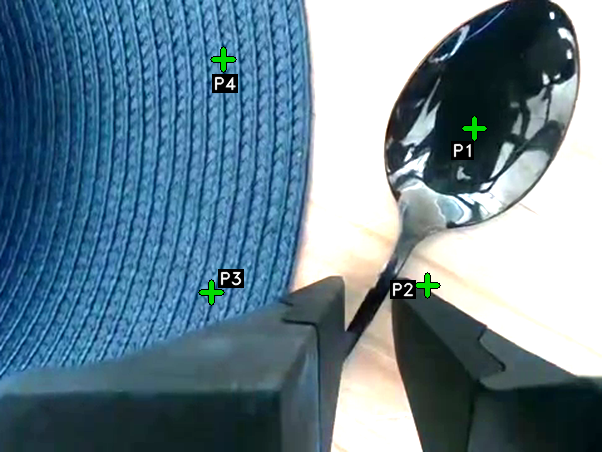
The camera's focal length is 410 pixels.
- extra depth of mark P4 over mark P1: 24 millimetres
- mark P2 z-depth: 107 millimetres
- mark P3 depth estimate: 116 millimetres
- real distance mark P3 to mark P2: 59 millimetres
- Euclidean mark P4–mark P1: 71 millimetres
